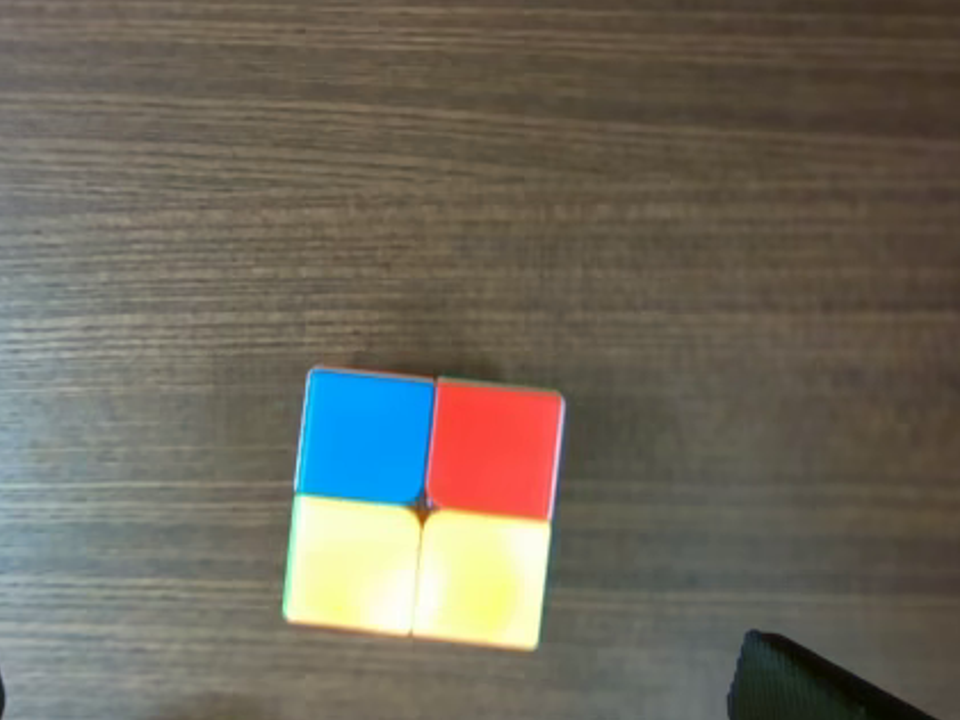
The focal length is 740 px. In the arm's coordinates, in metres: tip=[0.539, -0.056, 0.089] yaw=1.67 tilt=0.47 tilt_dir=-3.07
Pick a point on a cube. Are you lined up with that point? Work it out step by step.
Cube: pixel (482, 552)
Where the gripper would land: (369, 581)
Gap right in the image ~ 0.023 m
Gap up in the image ~ 0.006 m
Image right, in the arm's axes = (cos(yaw), sin(yaw)) = (cos(1.67), sin(1.67)) = (-0.099, 0.995)
Image up, in the arm's axes = (-sin(yaw), cos(yaw)) = (-0.995, -0.099)
Move = gap right * image right + gap up * image up = 0.023 * (-0.099, 0.995) + 0.006 * (-0.995, -0.099) = (-0.008, 0.022) m
Goal = tip + move = (0.539, -0.056) + (-0.008, 0.022) = (0.531, -0.034) m
Distance to move = sqrt((-0.008)**2 + 0.022**2) = 0.023 m
Lined up (within 0.02 m)? 0.023 >= 0.02, so no
